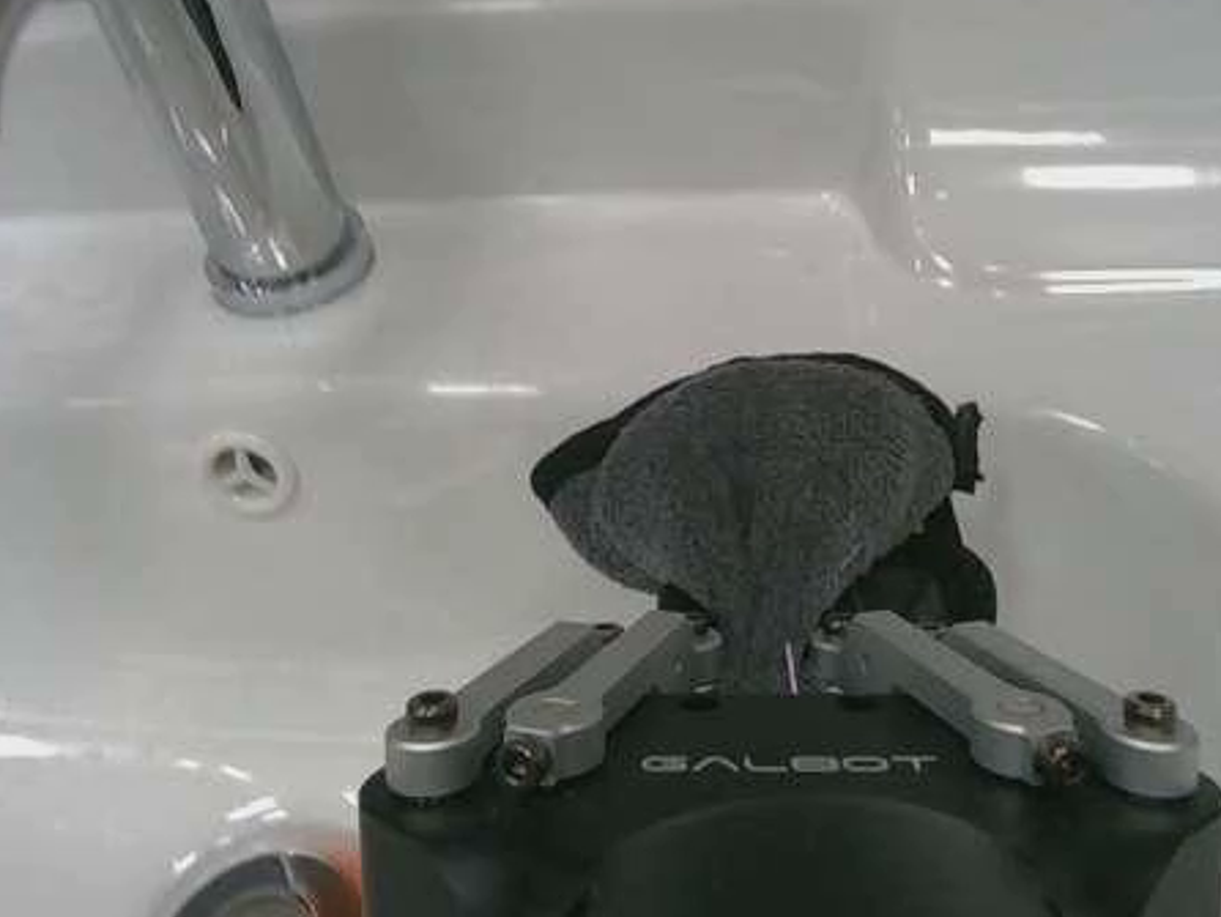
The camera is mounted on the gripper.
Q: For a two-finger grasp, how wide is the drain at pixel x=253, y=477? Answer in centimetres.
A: Probably around 3 cm.
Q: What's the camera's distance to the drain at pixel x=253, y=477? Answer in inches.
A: 12 in or so.
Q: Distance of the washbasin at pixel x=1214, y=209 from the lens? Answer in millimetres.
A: Roughly 296 mm.
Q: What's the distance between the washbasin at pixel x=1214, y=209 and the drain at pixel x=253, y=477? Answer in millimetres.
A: approx 279 mm
